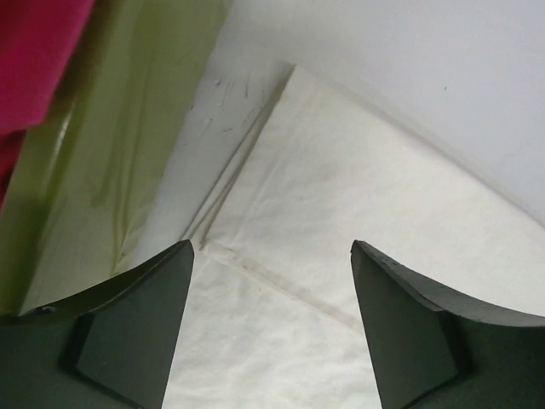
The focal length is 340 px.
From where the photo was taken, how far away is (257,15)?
203mm

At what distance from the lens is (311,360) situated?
253 millimetres

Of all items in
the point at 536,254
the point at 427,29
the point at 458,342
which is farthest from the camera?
the point at 536,254

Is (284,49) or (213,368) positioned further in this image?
(213,368)

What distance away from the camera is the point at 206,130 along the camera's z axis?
221 millimetres

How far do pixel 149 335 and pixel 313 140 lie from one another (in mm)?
161

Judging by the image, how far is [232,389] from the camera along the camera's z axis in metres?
0.259

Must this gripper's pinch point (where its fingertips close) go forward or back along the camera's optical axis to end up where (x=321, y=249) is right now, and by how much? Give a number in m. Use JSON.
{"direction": "forward", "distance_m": 0.087}

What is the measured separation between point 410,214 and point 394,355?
0.151 m

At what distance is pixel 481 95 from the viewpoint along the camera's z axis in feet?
0.682

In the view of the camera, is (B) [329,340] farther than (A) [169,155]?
Yes

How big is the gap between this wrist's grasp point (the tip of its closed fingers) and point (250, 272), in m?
0.095

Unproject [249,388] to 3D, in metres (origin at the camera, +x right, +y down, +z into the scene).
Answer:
(-0.017, 0.136, 0.259)

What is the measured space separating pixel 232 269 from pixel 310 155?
97 mm

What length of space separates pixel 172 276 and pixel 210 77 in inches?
5.66

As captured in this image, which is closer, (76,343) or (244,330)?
(76,343)

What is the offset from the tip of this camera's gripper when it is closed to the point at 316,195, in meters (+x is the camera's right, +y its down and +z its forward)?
(0.033, -0.029, 0.079)

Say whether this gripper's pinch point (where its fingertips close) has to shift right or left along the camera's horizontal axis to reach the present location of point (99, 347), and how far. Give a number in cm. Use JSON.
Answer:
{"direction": "left", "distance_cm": 3.6}

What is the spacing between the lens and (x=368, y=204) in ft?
0.749

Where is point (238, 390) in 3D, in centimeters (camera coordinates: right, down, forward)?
(-2.6, 13.9, 25.9)

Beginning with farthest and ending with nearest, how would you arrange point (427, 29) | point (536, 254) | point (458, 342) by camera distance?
point (536, 254)
point (427, 29)
point (458, 342)

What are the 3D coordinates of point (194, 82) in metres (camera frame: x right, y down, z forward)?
(-0.048, -0.083, 0.209)

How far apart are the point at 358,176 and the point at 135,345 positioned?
0.175 meters

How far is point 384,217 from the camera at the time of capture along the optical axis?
230 mm

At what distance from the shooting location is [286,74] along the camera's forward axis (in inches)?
8.35

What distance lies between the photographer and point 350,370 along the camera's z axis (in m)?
0.254
